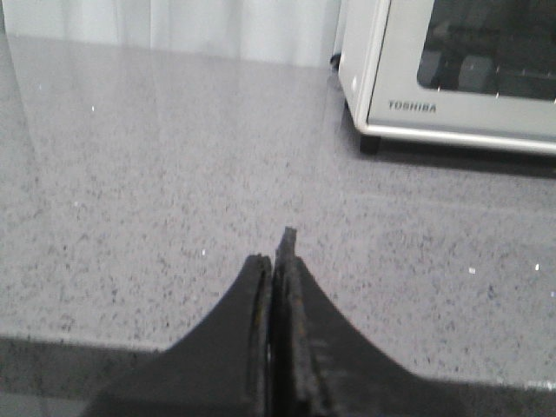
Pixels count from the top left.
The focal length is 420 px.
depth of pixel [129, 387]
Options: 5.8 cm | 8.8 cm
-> 5.8 cm
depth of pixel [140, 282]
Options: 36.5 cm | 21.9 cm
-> 21.9 cm
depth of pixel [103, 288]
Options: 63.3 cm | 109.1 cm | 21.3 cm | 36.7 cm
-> 21.3 cm
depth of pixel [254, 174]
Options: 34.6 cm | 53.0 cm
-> 34.6 cm
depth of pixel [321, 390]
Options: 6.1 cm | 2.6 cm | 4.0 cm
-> 6.1 cm
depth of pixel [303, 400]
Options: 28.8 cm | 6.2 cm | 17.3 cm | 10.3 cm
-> 6.2 cm
